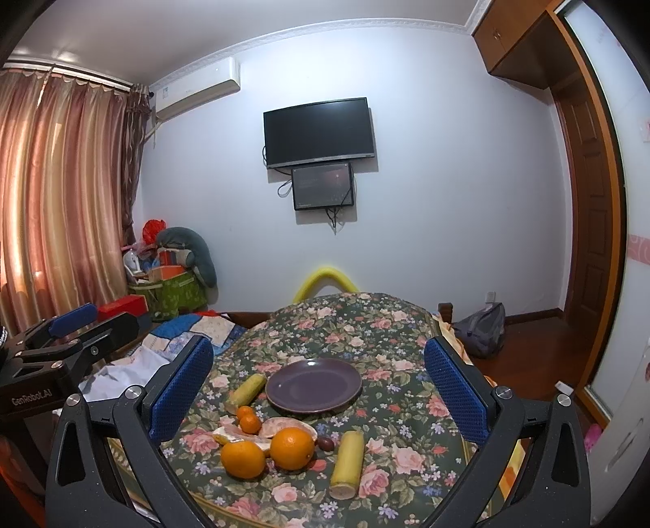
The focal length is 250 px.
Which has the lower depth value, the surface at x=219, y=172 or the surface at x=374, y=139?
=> The surface at x=374, y=139
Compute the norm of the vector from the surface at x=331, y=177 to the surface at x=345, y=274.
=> 0.66 m
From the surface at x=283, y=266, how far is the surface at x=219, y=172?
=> 0.88 m
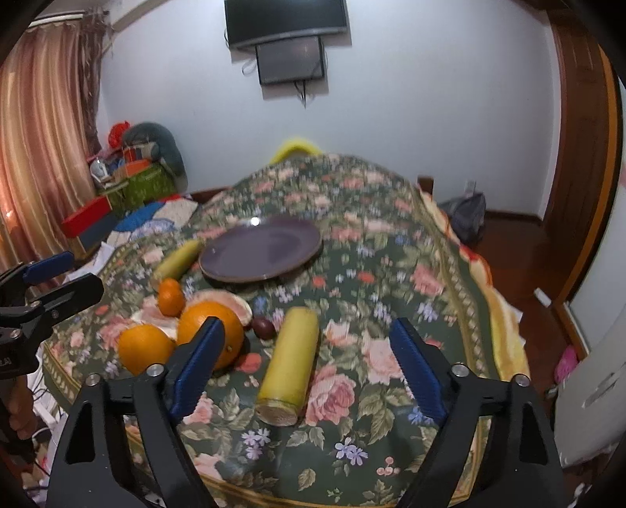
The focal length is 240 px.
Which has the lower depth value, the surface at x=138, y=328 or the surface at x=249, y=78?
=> The surface at x=138, y=328
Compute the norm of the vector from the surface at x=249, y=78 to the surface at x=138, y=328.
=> 1.60 m
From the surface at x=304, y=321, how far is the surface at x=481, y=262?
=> 0.42 m
